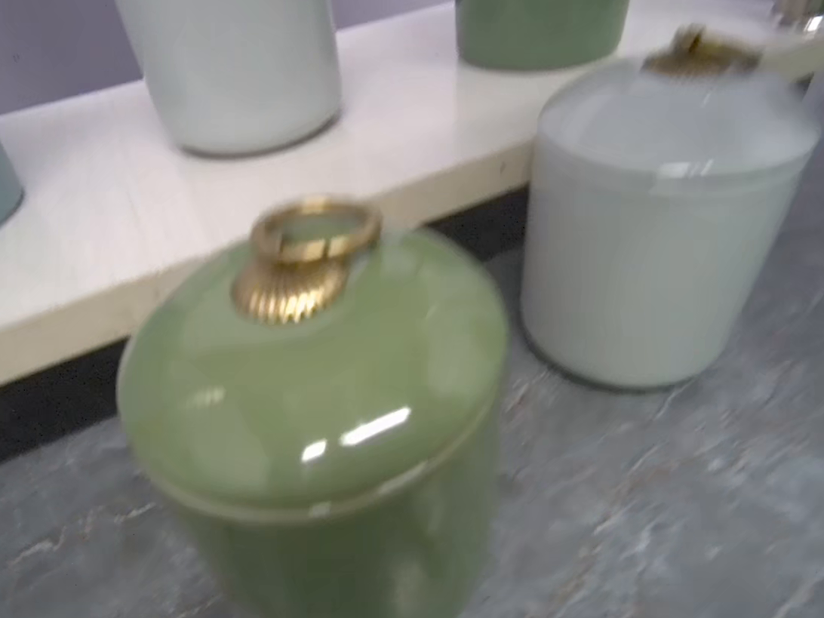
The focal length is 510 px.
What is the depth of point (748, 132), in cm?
12.7
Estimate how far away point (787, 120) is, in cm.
12.9
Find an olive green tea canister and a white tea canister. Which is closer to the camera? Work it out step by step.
Olive green tea canister: pixel (312, 373), depth ≈ 8.4 cm
White tea canister: pixel (674, 144), depth ≈ 12.8 cm
Compare the depths: 8.4 < 12.8
Closer: olive green tea canister
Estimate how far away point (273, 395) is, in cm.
8.3
